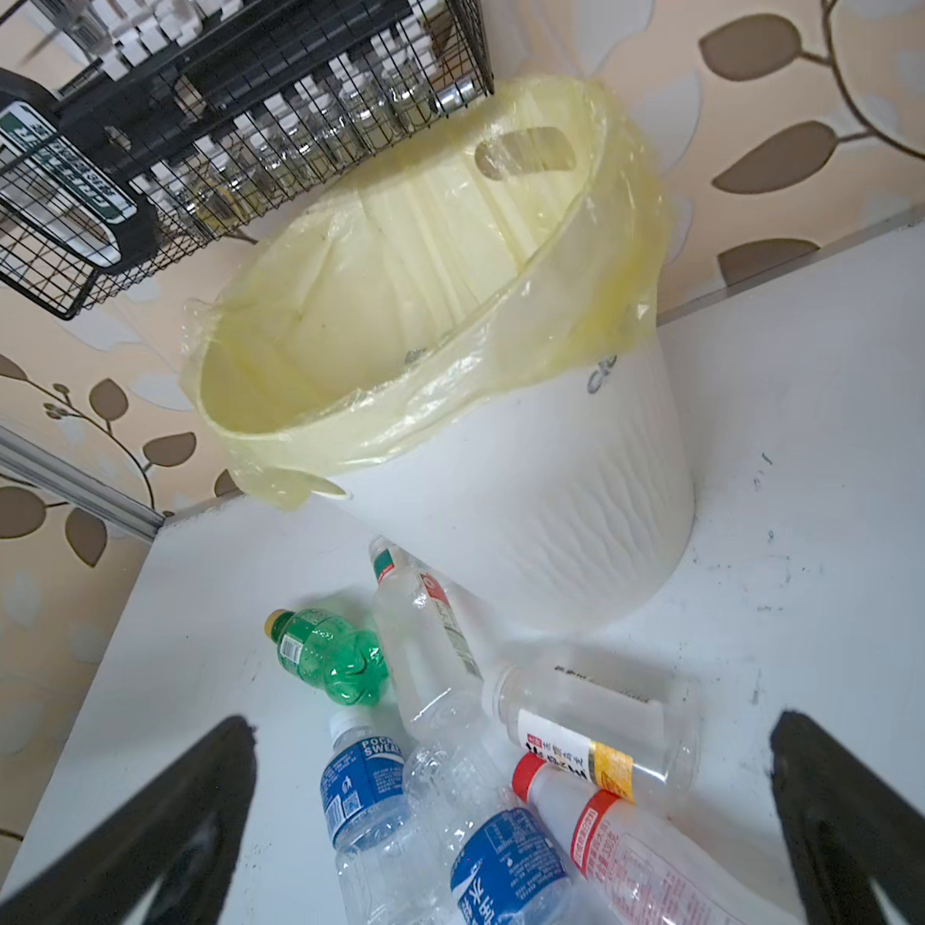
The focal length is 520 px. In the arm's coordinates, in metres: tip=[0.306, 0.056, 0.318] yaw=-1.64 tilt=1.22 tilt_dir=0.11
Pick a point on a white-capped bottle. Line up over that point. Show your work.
White-capped bottle: at (612, 737)
Spot straight below the gripper: (740, 866)
Error right in the picture ≈ -0.051 m
Error up in the picture ≈ 0.060 m
Picture right, in the arm's axes = (cos(yaw), sin(yaw)) = (cos(-1.64), sin(-1.64)) = (-0.069, -0.998)
Picture up, in the arm's axes = (-sin(yaw), cos(yaw)) = (0.998, -0.069)
Move = error right × picture right + error up × picture up = -0.051 × (-0.069, -0.998) + 0.060 × (0.998, -0.069) = (0.063, 0.047) m
Goal = tip + move = (0.306, 0.056) + (0.063, 0.047) = (0.369, 0.103) m
Length of the move = √(0.063² + 0.047²) = 0.079 m
Lined up already (within 0.02 m)? 0.079 ≥ 0.02, so no
